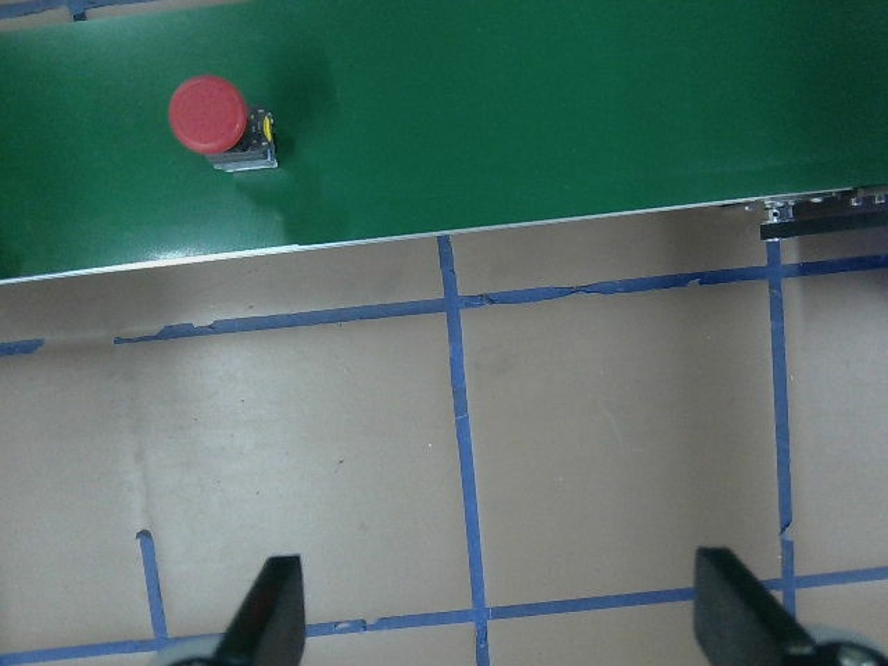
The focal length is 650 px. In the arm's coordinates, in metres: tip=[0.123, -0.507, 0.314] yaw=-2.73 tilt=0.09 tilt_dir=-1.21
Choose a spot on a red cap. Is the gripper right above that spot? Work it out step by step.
Red cap: pixel (208, 110)
Where the gripper would land: (463, 400)
Offset right in the image ~ -0.132 m
Offset up in the image ~ 0.172 m
Image right, in the arm's axes = (cos(yaw), sin(yaw)) = (cos(-2.73), sin(-2.73)) = (-0.916, -0.400)
Image up, in the arm's axes = (-sin(yaw), cos(yaw)) = (0.400, -0.916)
Move = offset right * image right + offset up * image up = -0.132 * (-0.916, -0.400) + 0.172 * (0.400, -0.916) = (0.190, -0.105) m
New position = tip + move = (0.123, -0.507) + (0.190, -0.105) = (0.313, -0.612) m
Distance to move = sqrt(0.190**2 + (-0.105)**2) = 0.217 m
Lined up (within 0.02 m)? 0.217 >= 0.02, so no
